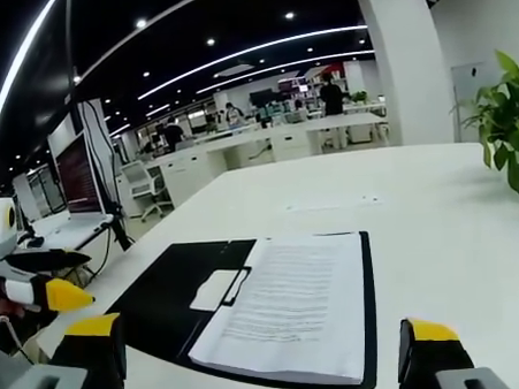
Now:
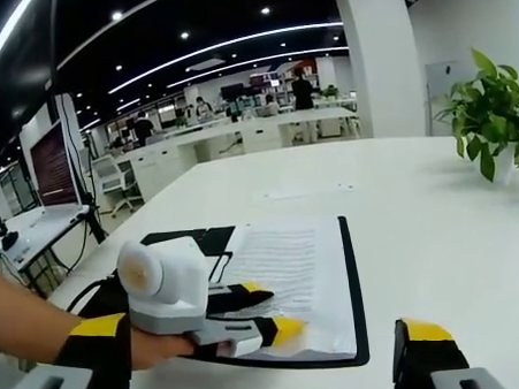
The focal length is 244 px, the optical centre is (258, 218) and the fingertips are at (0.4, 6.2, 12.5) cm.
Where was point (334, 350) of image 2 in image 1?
[342, 373]
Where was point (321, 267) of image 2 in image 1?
[338, 286]
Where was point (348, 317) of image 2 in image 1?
[359, 340]
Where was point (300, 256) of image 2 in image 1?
[318, 273]
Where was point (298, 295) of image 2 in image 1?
[312, 315]
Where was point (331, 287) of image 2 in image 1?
[346, 307]
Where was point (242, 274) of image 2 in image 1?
[259, 290]
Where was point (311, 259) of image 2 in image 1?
[328, 277]
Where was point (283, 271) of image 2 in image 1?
[299, 288]
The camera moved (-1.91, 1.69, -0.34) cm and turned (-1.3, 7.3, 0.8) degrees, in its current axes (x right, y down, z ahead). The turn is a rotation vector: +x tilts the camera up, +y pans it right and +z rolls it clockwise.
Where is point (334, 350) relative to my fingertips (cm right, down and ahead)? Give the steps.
Same point in image 1: (342, 373)
Lens distortion: too large to triangulate
Depth: about 21.9 cm
Right of the camera: about 8.0 cm
Down from the camera: about 13.8 cm
Offset = (right, down, depth) - fingertips = (8.0, 13.8, 21.9) - (0.4, 6.2, 12.5) = (7.6, 7.6, 9.4) cm
Between the fingers? no
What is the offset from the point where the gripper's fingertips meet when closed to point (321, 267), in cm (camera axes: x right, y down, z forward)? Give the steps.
Same point in image 1: (338, 286)
Lens distortion: too large to triangulate
Depth: about 34.7 cm
Right of the camera: about 9.4 cm
Down from the camera: about 7.3 cm
Offset = (right, down, depth) - fingertips = (9.4, 7.3, 34.7) - (0.4, 6.2, 12.5) = (9.0, 1.1, 22.2) cm
Between the fingers? no
